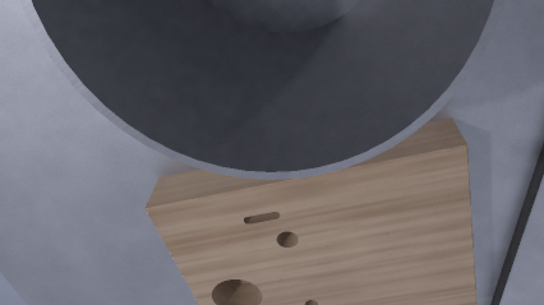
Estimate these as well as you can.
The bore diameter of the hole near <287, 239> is 0.010 m.
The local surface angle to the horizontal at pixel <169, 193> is 90 deg.
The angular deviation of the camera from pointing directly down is 34 deg.
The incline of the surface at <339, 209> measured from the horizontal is 0 deg.
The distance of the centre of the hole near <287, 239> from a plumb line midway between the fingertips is 0.079 m.
